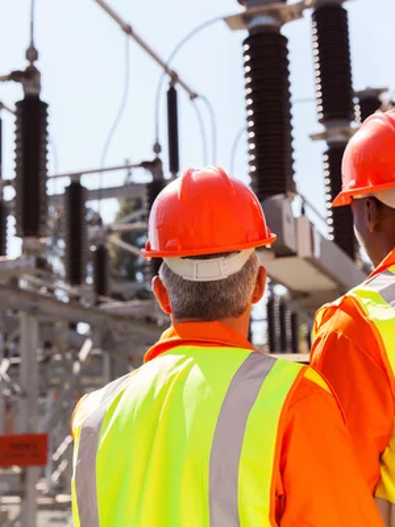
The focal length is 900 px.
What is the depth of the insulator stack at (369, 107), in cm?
725.8
